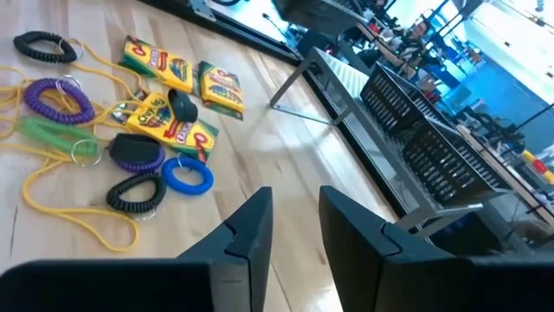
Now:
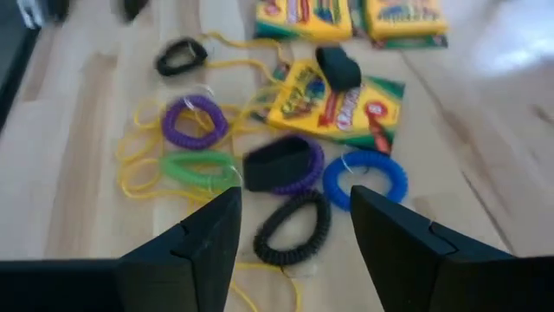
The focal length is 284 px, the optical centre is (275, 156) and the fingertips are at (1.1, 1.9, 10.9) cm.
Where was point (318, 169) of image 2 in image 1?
[160, 160]
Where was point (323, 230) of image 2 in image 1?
[159, 198]
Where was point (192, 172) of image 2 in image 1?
[57, 137]
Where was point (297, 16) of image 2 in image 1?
[157, 64]
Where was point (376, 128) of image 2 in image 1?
[200, 148]
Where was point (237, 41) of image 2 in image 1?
[104, 59]
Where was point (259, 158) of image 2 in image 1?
[128, 138]
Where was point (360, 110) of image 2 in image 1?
[191, 135]
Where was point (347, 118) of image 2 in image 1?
[183, 137]
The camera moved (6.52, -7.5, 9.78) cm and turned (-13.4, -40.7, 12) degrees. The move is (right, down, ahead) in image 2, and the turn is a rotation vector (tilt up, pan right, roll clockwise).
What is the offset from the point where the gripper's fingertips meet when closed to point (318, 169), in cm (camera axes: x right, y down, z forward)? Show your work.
Same point in image 1: (160, 160)
Lens distortion: small
With the camera's turn undone = (160, 160) rotated by (13.4, 40.7, -12) degrees = (366, 93)
Parallax in y = 93 - 169 = -76 px
Pixels from centre = 93 - 156 = -63 px
Depth = (focal length * move down - pixels from centre * move ahead) / parallax = (284 * (-7.5) - (-63) * 9.78) / (-76) = (-2130 - (-616.14)) / (-76) = -1513.86 / (-76) = 19.9 cm
Right of the camera = (x - centre x) * depth / focal length = (318 - 275) * 19.9 / 284 = 3.0 cm
Down from the camera = (y - centre y) * depth / focal length = (169 - 156) * 19.9 / 284 = 0.9 cm
From the fingertips = (right, down, depth) - fingertips = (3.0, 0.9, 19.9) - (1.1, 1.9, 10.9) = (1.9, -1.0, 9.0) cm
If I closed now, would that point be between the fingertips? no
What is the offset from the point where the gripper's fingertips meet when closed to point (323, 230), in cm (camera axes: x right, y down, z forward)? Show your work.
Same point in image 1: (159, 198)
Lens distortion: small
With the camera's turn undone = (159, 198) rotated by (13.4, 40.7, -12) degrees = (373, 129)
Parallax in y = 129 - 230 = -101 px
Pixels from centre = 129 - 156 = -27 px
Depth = (focal length * move down - pixels from centre * move ahead) / parallax = (284 * (-7.5) - (-27) * 9.78) / (-101) = (-2130 - (-264.06)) / (-101) = -1865.94 / (-101) = 18.5 cm
Right of the camera = (x - centre x) * depth / focal length = (323 - 275) * 18.5 / 284 = 3.1 cm
Down from the camera = (y - centre y) * depth / focal length = (230 - 156) * 18.5 / 284 = 4.8 cm
From the fingertips = (right, down, depth) - fingertips = (3.1, 4.8, 18.5) - (1.1, 1.9, 10.9) = (2.0, 2.9, 7.6) cm
If I closed now, would that point be between the fingertips? no
